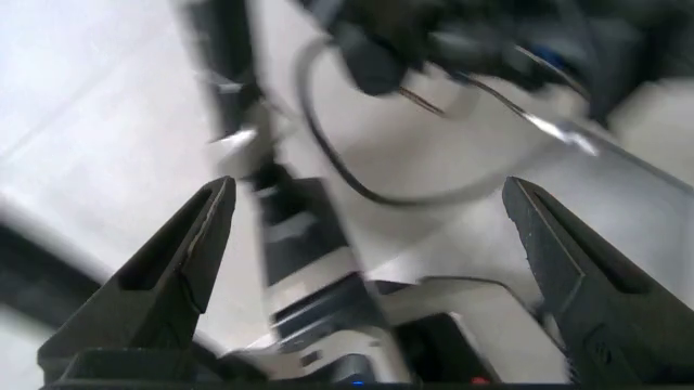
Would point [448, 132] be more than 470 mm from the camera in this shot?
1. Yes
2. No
1
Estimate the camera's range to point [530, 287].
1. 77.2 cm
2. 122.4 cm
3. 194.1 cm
1
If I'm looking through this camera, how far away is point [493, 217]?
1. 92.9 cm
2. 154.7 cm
1
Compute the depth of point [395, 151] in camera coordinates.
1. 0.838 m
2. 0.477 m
1
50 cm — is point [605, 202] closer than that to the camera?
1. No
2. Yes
1
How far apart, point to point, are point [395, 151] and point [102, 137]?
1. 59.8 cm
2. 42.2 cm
1
